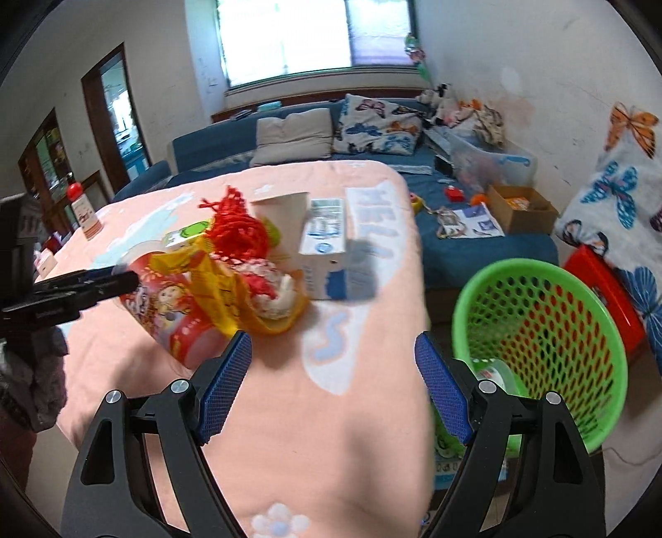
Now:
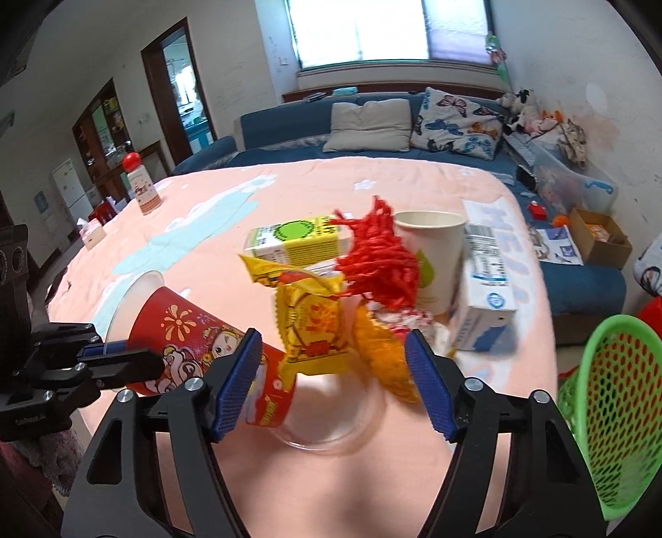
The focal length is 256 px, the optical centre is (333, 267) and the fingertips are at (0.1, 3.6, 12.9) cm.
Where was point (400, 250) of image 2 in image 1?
[245, 216]
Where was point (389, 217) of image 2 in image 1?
[237, 197]
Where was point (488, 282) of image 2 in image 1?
[322, 237]
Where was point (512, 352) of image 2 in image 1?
[371, 298]
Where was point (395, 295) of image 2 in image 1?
[245, 249]
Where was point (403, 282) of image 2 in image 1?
[248, 237]
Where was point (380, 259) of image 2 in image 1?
[229, 222]
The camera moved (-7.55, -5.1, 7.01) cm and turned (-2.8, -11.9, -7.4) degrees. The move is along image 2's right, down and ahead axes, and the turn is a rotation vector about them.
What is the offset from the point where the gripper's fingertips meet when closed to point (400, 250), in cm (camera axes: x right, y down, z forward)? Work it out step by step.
Same point in image 1: (245, 216)
Lens distortion: too large to triangulate
Depth ≈ 15.9 cm
Right of the camera = (x - centre x) * depth / focal length = (400 - 333) * 15.9 / 256 = 4.2 cm
Down from the camera = (y - centre y) * depth / focal length = (250 - 267) * 15.9 / 256 = -1.1 cm
Offset = (right, down, depth) - fingertips = (4.2, -1.1, 15.9) - (0.1, 3.6, 12.9) = (4.1, -4.7, 3.0) cm
Between the fingers? no
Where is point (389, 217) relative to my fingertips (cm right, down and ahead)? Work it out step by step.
Same point in image 1: (237, 197)
Lens distortion: too large to triangulate
Depth ≈ 16.9 cm
Right of the camera = (x - centre x) * depth / focal length = (389 - 333) * 16.9 / 256 = 3.7 cm
Down from the camera = (y - centre y) * depth / focal length = (217 - 267) * 16.9 / 256 = -3.3 cm
Offset = (right, down, depth) - fingertips = (3.7, -3.3, 16.9) - (0.1, 3.6, 12.9) = (3.6, -6.9, 4.0) cm
Between the fingers? no
